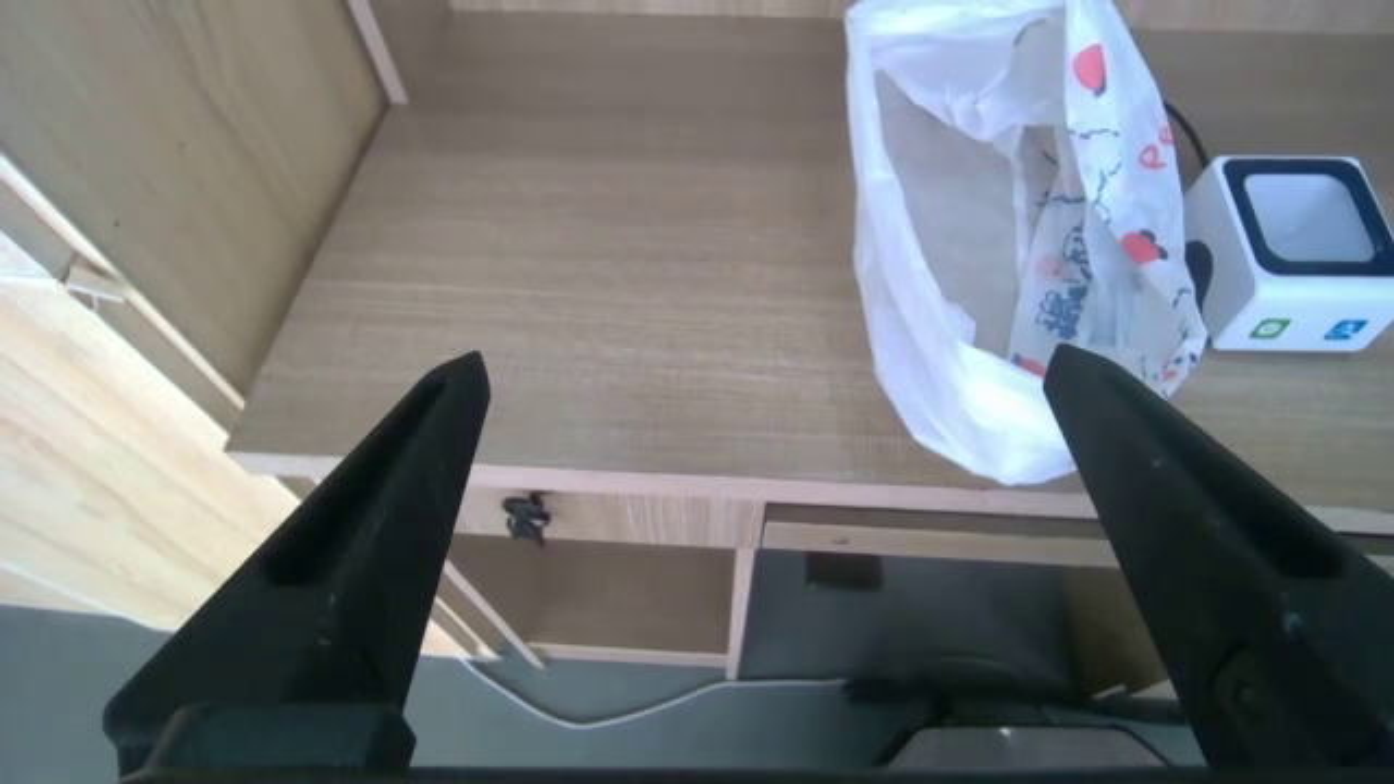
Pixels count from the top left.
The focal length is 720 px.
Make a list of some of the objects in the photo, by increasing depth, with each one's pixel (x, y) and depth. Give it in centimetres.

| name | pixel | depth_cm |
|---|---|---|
| white cube device | [1301, 251] | 42.9 |
| white plastic bag | [1020, 194] | 52.3 |

